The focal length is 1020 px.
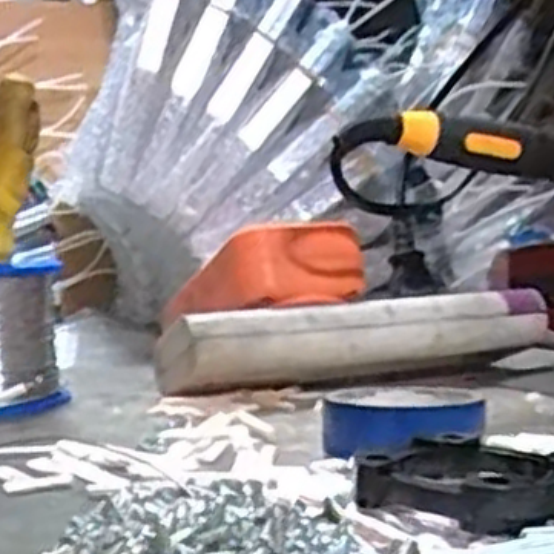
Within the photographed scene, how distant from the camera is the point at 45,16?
0.853 m

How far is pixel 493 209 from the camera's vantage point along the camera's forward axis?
0.676 metres

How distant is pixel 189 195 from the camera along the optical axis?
0.571 meters

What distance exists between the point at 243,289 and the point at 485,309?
111 mm

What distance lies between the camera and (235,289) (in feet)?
1.480

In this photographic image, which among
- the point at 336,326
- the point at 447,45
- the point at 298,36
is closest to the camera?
the point at 336,326

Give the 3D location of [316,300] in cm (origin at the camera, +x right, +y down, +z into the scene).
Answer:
(1.7, 1.1, 44.4)

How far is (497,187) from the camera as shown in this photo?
2.155 feet

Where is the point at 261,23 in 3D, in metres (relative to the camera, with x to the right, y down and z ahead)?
(-0.009, -0.145, 0.619)

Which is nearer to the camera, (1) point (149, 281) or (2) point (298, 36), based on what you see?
(2) point (298, 36)

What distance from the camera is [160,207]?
1.918 feet

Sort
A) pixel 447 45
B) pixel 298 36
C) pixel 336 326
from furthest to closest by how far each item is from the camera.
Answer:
pixel 447 45 → pixel 298 36 → pixel 336 326

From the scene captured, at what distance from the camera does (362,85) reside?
2.032 ft

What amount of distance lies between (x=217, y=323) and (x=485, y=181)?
0.962ft

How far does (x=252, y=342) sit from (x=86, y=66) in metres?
0.499

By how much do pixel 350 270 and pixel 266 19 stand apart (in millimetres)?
226

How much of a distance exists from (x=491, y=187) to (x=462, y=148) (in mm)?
261

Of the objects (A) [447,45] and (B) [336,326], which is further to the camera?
(A) [447,45]

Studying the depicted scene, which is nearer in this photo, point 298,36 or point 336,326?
point 336,326

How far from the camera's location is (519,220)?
681mm

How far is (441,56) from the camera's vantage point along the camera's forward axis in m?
0.770

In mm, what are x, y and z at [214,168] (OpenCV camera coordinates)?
(-35, -60, 583)

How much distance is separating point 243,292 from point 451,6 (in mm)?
377
